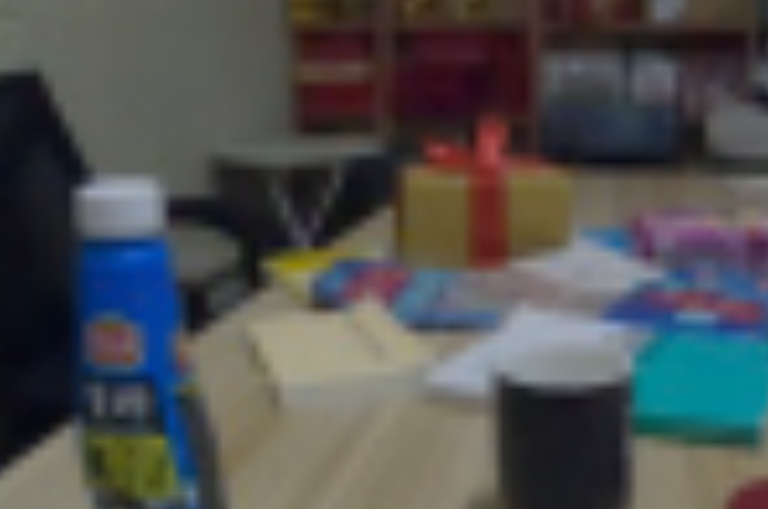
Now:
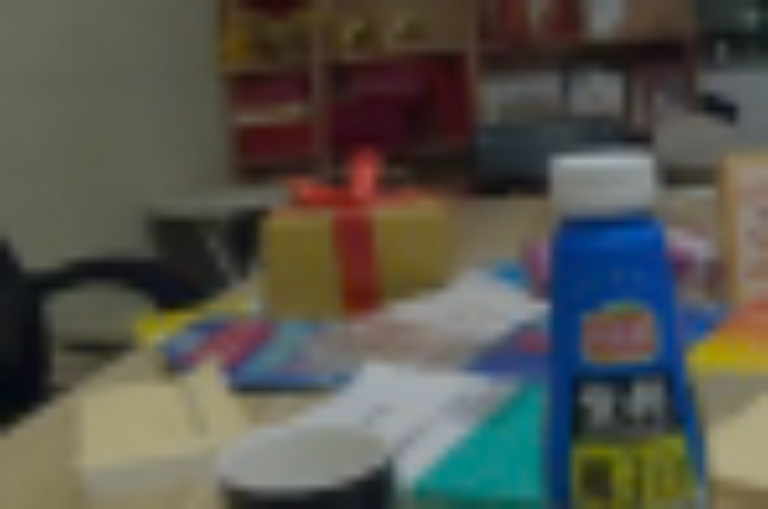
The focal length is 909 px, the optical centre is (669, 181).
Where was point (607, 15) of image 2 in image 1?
[669, 3]
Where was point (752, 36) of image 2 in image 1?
out of view
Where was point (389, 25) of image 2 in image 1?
out of view
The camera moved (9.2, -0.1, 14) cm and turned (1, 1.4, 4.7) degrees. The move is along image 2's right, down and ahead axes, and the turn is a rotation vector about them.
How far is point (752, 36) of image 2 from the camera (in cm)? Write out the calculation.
Same point in image 1: out of view, so can't triangulate
Depth ≈ 365.8 cm
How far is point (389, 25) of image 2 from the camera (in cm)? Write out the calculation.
Same point in image 1: out of view, so can't triangulate
Depth ≈ 331.8 cm
